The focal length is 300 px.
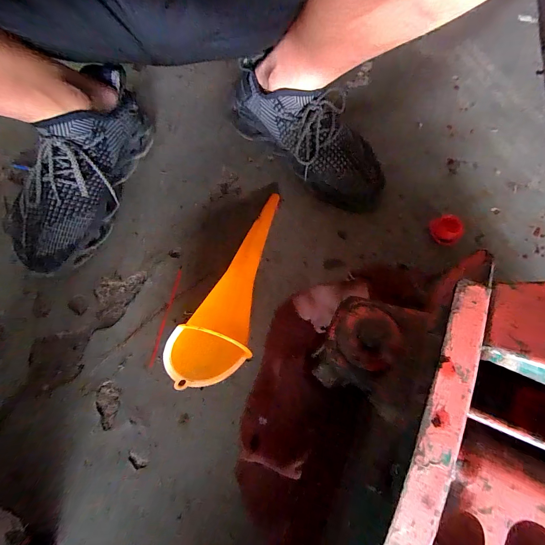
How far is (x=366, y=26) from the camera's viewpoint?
0.235m

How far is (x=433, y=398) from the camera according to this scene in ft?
0.578

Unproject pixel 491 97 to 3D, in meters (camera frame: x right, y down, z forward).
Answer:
(0.392, -0.313, 0.528)

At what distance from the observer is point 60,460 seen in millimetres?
296

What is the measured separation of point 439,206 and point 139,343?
0.450 m

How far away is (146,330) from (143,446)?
0.396 feet

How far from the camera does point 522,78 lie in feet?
1.824

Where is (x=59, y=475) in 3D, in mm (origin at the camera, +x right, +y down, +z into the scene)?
(-210, 200, 291)

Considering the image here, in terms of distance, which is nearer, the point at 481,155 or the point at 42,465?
the point at 42,465

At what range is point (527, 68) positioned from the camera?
0.573 m

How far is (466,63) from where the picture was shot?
579mm

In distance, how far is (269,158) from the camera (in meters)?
0.457

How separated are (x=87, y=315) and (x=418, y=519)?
0.366 m

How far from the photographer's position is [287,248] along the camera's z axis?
400 mm

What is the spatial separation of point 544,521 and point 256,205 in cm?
39.0

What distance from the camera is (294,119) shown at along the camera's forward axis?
38.0 centimetres

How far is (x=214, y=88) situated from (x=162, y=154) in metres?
0.156

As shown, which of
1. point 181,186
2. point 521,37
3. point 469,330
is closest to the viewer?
point 469,330

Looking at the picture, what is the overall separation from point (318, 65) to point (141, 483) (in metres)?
0.454

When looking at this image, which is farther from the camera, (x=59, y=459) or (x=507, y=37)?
(x=507, y=37)

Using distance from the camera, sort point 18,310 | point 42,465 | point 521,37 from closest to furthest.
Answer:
point 42,465, point 18,310, point 521,37

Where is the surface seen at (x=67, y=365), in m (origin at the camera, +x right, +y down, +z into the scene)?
(-0.229, 0.104, 0.329)
